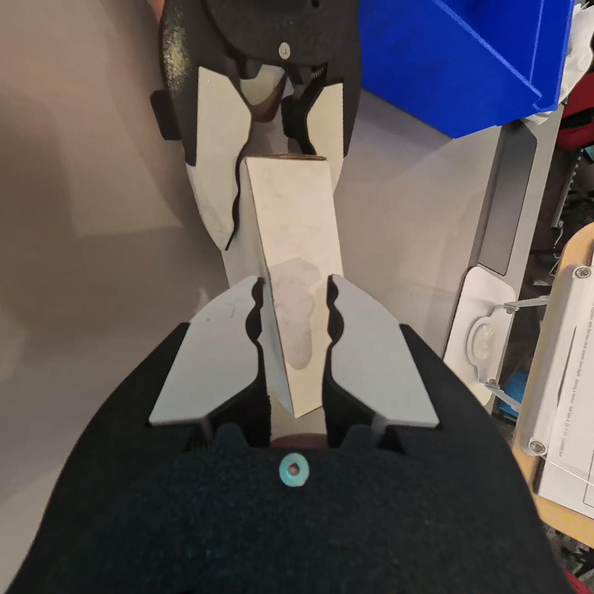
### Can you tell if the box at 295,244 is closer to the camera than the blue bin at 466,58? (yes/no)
yes

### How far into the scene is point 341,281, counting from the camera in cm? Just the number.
11.8

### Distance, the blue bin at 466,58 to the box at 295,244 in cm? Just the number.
24.6

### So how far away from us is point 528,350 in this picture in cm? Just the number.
182.8

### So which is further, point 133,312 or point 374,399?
point 133,312

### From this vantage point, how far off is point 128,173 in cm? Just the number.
19.1

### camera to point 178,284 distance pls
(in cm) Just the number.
21.3

